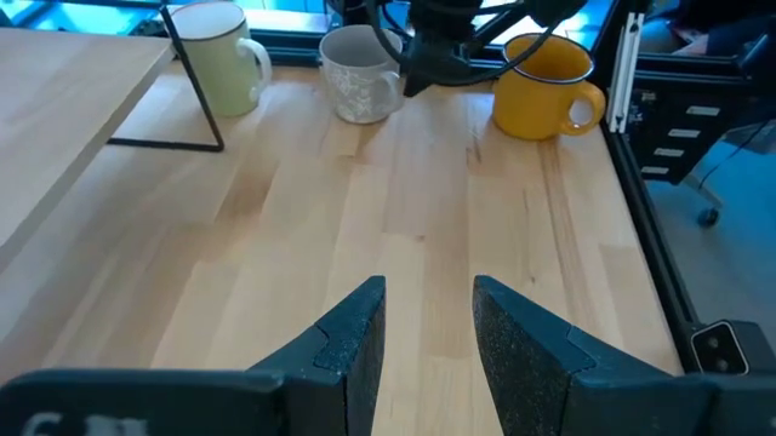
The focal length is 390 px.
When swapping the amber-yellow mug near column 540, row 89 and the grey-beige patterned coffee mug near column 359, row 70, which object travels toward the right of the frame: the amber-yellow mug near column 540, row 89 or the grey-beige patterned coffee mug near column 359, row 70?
the grey-beige patterned coffee mug
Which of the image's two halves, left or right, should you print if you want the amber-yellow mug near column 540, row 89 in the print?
right
